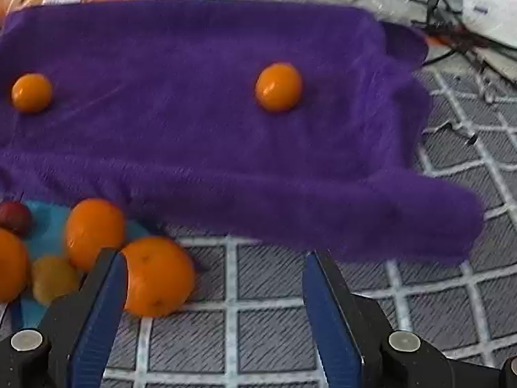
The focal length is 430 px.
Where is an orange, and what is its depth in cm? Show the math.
Pixel: (162, 271)
Edges: (156, 237), (161, 316)
Span in pixels = √((161 - 156)² + (316 - 237)²) = 79 px
True span ≈ 3.8 cm
Distance = focal length × true span / span in pixels = 430 × 3.8 / 79 = 20.7 cm
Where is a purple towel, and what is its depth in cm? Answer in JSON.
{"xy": [154, 124], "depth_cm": 29.8}
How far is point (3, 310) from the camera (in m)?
0.206
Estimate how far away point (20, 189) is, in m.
0.255
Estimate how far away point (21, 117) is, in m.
0.316
